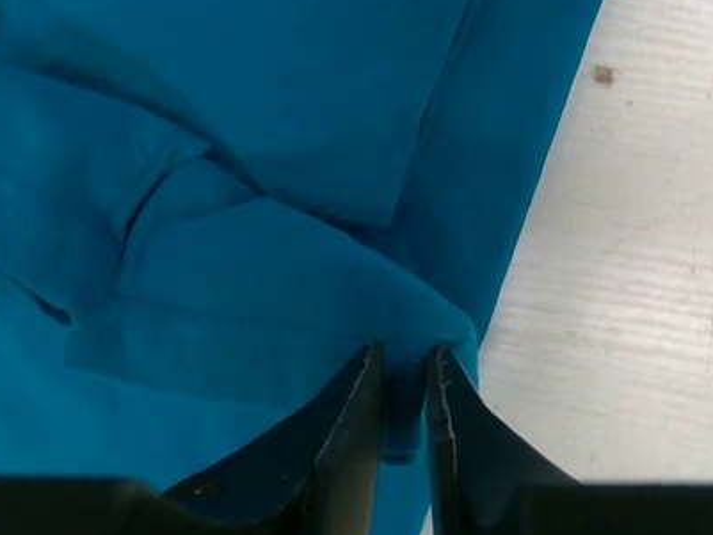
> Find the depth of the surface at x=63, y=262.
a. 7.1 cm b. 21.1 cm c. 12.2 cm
b.
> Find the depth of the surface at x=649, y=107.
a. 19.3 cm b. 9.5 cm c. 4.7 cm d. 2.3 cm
a.
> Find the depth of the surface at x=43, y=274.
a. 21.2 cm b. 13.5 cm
a.
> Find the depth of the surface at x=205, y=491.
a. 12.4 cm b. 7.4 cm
b.
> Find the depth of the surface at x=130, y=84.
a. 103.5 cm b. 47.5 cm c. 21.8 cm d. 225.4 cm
c.
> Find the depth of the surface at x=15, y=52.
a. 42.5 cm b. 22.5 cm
b.
